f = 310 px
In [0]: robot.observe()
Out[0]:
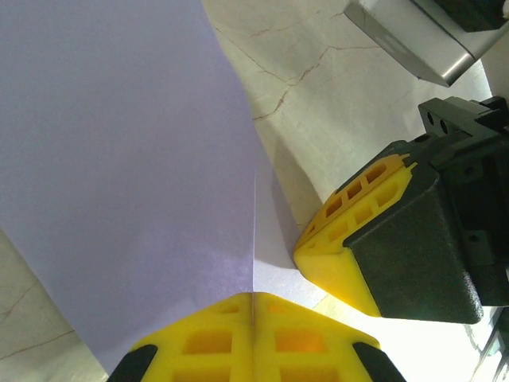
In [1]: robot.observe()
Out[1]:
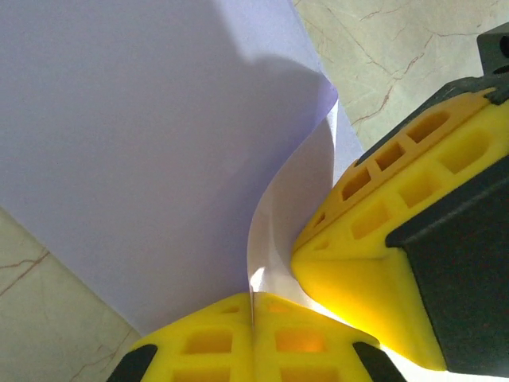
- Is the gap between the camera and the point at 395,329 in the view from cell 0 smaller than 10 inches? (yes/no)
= Yes.
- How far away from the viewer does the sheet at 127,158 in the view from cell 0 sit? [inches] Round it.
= 4
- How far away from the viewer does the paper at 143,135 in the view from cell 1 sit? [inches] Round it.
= 3
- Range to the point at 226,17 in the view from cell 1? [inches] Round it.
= 3
